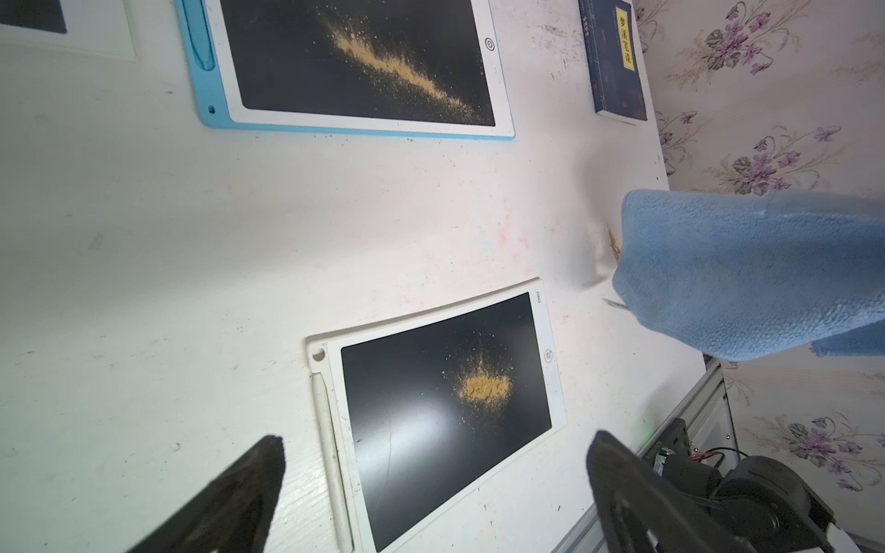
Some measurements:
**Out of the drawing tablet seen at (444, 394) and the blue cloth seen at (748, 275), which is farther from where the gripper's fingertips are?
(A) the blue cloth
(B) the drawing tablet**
(A) the blue cloth

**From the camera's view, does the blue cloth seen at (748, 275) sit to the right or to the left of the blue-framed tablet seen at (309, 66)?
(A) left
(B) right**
(B) right

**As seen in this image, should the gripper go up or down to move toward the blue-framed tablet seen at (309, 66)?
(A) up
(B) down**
(A) up

